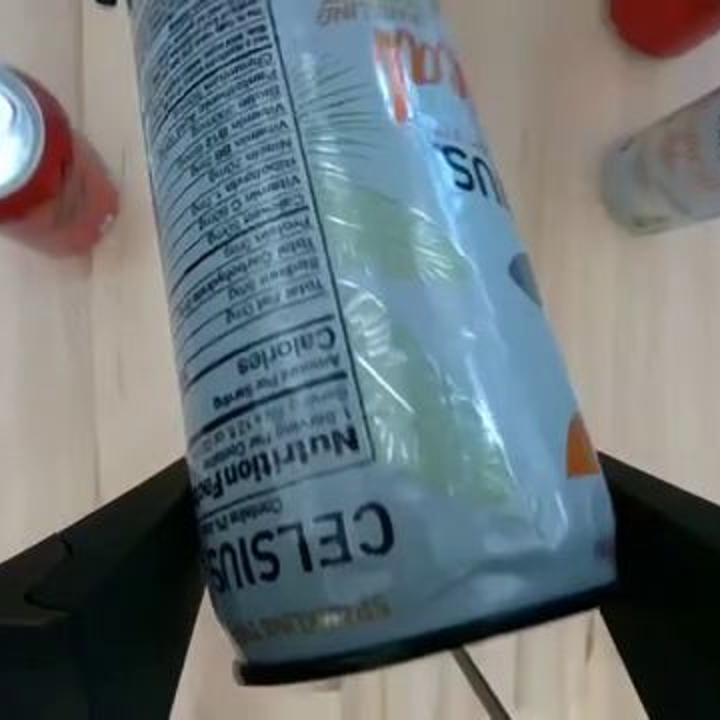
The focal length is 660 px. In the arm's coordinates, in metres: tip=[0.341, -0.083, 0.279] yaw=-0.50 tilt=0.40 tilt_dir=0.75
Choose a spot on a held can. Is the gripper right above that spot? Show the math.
Held can: at (365, 341)
Spot straight below the gripper: (402, 473)
Offset right in the picture ≈ -0.012 m
Offset up in the picture ≈ 0.021 m
Picture right, in the arm's axes = (cos(yaw), sin(yaw)) = (cos(-0.50), sin(-0.50)) = (0.878, -0.479)
Picture up, in the arm's axes = (-sin(yaw), cos(yaw)) = (0.479, 0.878)
Move = offset right × picture right + offset up × picture up = -0.012 × (0.878, -0.479) + 0.021 × (0.479, 0.878) = (0.000, 0.024) m
Goal = tip + move = (0.341, -0.083) + (0.000, 0.024) = (0.341, -0.059) m
Length of the move = √(0.000² + 0.024²) = 0.024 m
Lined up (within 0.02 m)? 0.024 ≥ 0.02, so no
